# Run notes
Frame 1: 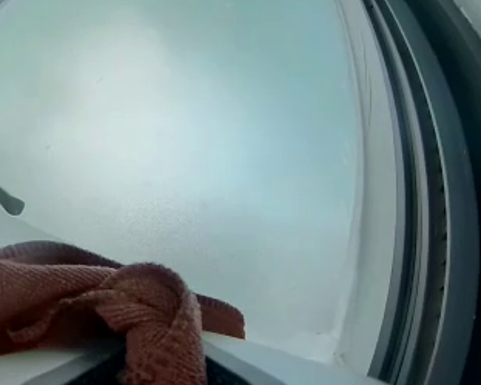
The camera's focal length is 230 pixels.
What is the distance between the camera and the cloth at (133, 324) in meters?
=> 0.050 meters
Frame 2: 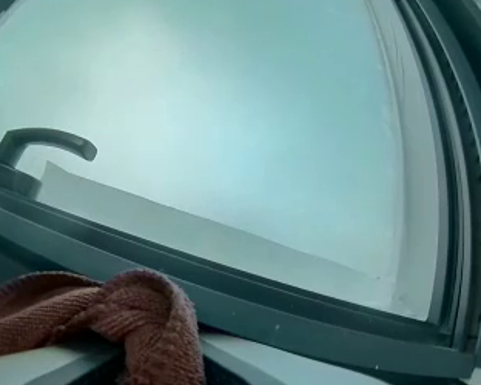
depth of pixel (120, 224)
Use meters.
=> 0.173 meters
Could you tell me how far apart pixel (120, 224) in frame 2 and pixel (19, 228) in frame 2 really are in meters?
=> 0.087 meters
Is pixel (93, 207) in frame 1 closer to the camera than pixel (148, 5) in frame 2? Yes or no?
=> yes
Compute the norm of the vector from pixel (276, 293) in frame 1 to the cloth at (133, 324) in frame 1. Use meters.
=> 0.142 meters
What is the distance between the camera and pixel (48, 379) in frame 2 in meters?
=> 0.031 meters
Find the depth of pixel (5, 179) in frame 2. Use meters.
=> 0.133 meters
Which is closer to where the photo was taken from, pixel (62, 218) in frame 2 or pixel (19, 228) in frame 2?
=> pixel (19, 228) in frame 2
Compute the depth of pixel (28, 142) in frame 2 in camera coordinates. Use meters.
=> 0.157 meters
